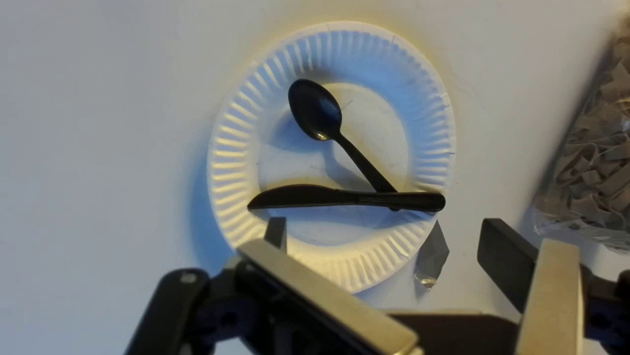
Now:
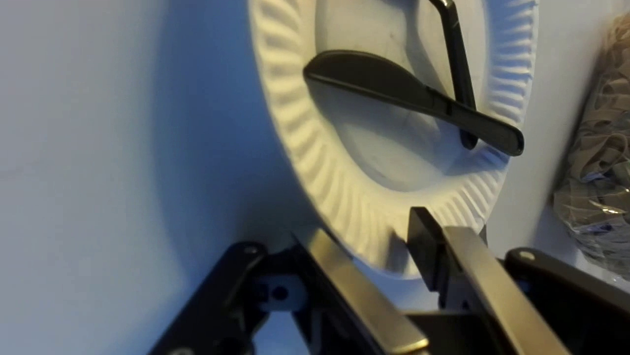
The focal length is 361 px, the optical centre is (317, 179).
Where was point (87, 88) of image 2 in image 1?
[180, 240]
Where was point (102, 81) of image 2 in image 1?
[184, 236]
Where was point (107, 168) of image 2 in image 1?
[192, 263]
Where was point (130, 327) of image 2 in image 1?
hidden
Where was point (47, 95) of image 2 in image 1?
[169, 247]
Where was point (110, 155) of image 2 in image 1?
[192, 259]
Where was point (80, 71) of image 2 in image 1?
[176, 236]
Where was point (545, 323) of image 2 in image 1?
on the gripper
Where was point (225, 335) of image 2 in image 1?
on the gripper
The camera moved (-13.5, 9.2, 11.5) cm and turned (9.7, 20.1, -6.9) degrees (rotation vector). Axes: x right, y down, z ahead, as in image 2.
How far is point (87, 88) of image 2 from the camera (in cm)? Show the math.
Match in image 1: (180, 240)
Lens distortion: small
Corrected for the turn = (180, 240) rotated by (-9.7, -20.1, 6.9) degrees = (-21, 298)
Parallax in y = 298 - 88 = 210 px
Pixels from centre = 298 - 179 = 119 px
Depth = (focal length * move down - pixels from centre * move ahead) / parallax = (361 * 9.2 - 119 * 11.5) / 210 = (3321.2 - 1368.5) / 210 = 1952.7 / 210 = 9.3 cm
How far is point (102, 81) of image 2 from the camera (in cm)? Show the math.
Match in image 1: (184, 236)
Lens distortion: small
Corrected for the turn = (184, 236) rotated by (-9.7, -20.1, 6.9) degrees = (-14, 293)
Parallax in y = 293 - 81 = 212 px
Pixels from centre = 293 - 179 = 114 px
Depth = (focal length * move down - pixels from centre * move ahead) / parallax = (361 * 9.2 - 114 * 11.5) / 212 = (3321.2 - 1311) / 212 = 2010.2 / 212 = 9.5 cm
